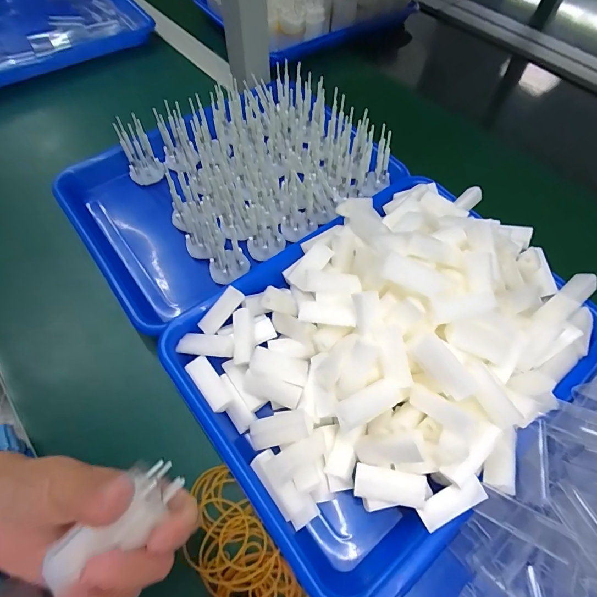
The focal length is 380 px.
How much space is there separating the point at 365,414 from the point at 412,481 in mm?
51

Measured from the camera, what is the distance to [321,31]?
0.588m

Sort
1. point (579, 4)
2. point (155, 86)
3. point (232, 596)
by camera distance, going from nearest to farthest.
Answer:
point (232, 596)
point (155, 86)
point (579, 4)

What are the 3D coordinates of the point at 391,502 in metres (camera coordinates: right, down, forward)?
(0.061, 0.134, 0.247)

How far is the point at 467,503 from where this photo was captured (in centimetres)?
24.4

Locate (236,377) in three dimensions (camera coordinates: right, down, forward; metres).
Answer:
(-0.050, 0.064, 0.303)

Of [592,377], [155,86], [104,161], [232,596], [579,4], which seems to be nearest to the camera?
[232,596]

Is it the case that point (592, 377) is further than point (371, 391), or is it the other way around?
point (592, 377)

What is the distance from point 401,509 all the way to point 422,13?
30.81 inches

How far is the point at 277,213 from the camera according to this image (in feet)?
1.354

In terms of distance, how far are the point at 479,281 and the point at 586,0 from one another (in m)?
1.154

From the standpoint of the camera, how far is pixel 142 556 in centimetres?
19.2

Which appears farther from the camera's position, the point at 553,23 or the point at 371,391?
the point at 553,23

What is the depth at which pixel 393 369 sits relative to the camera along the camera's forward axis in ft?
0.885

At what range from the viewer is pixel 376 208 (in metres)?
0.388

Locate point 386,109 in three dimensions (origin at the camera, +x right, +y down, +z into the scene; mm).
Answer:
(185, -399, 793)

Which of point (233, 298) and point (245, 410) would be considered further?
point (233, 298)

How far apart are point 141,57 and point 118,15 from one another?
12.6 cm

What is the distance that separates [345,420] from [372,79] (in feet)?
2.303

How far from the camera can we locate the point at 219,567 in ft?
0.844

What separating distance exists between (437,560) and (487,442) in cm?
9.5

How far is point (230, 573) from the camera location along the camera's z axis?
25.5 cm

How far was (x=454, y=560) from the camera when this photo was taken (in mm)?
258
